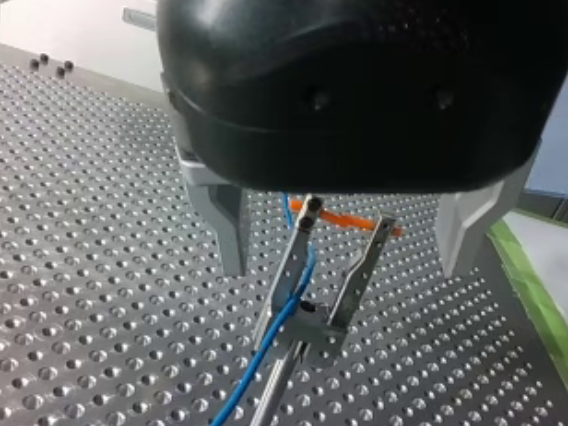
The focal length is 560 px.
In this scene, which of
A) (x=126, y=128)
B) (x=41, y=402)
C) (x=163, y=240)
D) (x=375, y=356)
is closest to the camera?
(x=41, y=402)

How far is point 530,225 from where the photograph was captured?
0.736 metres

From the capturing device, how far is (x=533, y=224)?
747 millimetres

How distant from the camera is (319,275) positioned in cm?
46.2

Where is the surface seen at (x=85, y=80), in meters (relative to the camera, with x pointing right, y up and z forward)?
(-0.236, 0.158, 0.685)

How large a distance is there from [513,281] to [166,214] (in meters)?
0.353

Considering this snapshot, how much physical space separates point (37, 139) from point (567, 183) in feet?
2.315

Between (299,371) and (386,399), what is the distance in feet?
0.192

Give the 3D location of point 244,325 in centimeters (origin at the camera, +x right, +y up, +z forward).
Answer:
(-2.7, -7.6, 37.5)

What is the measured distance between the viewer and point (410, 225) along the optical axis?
60.8cm

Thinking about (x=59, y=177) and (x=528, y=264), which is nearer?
(x=59, y=177)

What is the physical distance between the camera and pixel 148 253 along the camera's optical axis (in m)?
0.414

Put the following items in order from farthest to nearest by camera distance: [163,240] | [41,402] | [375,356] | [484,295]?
[484,295], [163,240], [375,356], [41,402]

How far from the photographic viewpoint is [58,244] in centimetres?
39.3

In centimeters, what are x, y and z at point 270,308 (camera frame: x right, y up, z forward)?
(-0.5, -3.3, 19.2)

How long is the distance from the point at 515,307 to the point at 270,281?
0.806ft

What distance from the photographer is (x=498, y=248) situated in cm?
63.0

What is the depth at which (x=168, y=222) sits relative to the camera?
0.461m

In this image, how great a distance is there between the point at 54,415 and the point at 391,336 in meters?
0.237

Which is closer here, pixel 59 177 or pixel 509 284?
pixel 59 177

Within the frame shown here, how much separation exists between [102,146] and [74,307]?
242 millimetres

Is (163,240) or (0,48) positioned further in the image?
(0,48)

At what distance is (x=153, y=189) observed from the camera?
1.655 feet
